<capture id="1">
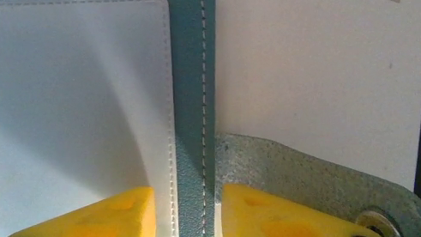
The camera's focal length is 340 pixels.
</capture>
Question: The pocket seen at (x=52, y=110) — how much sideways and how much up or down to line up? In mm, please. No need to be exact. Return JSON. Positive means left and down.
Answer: {"left_mm": 37, "down_mm": -23}

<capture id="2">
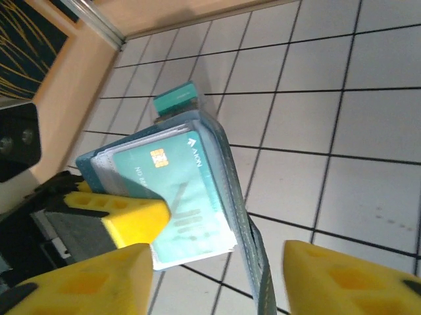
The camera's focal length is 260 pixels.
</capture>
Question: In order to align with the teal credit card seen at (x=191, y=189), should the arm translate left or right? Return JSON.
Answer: {"answer": "left"}

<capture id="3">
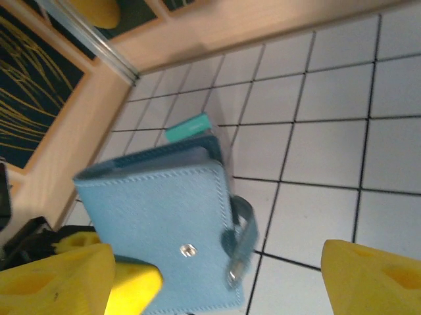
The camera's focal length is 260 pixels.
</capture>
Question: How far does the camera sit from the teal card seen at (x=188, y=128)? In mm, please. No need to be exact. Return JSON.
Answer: {"answer_mm": 423}

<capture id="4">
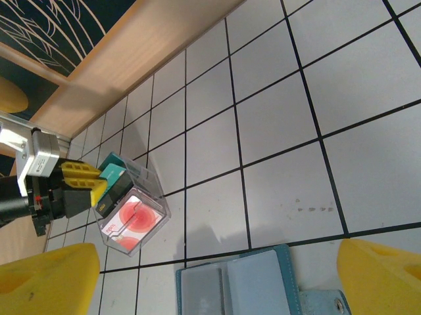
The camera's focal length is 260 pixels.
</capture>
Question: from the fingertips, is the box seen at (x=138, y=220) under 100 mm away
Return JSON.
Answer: {"answer": false}

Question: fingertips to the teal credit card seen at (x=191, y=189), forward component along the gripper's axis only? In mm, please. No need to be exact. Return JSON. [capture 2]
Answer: {"answer_mm": 66}

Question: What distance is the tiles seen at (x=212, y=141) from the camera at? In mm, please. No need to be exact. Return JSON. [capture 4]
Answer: {"answer_mm": 378}

